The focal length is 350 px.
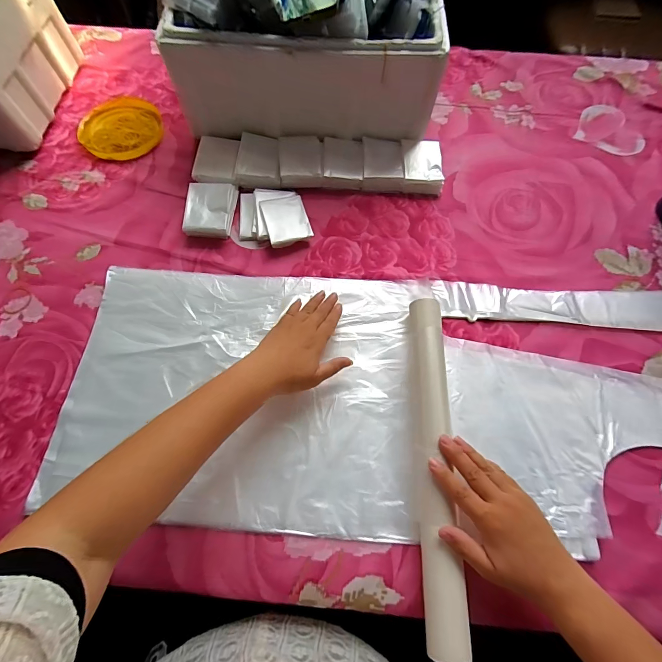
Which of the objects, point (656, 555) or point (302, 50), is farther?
point (302, 50)

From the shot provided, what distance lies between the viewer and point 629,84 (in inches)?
25.16

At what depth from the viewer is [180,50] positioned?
1.532 ft

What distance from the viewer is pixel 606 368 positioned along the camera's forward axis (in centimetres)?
43.8

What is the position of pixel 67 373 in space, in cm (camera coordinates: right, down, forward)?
(-33.3, 5.4, 43.7)

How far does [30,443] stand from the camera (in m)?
0.405

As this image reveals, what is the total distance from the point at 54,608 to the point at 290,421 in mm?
247

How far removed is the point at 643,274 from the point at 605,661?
0.466 m

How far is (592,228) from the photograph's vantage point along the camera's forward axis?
524 millimetres

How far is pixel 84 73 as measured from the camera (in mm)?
631

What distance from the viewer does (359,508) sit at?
0.379 meters

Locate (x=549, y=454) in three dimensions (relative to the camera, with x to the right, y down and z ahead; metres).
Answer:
(0.252, 0.143, 0.399)

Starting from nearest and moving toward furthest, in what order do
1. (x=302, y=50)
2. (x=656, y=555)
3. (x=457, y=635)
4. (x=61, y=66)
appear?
(x=457, y=635) → (x=656, y=555) → (x=302, y=50) → (x=61, y=66)

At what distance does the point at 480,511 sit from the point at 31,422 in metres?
0.512

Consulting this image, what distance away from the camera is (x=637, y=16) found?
40.43 inches

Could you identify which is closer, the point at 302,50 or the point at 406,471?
the point at 406,471

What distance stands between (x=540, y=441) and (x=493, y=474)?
0.102 meters

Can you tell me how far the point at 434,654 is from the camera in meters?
0.312

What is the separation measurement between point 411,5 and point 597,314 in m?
0.474

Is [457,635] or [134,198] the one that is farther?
[134,198]

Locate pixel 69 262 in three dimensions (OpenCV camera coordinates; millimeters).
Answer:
(-376, -99, 497)

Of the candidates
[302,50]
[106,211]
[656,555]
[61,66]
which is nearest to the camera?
[656,555]

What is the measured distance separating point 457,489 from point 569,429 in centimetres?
18.3
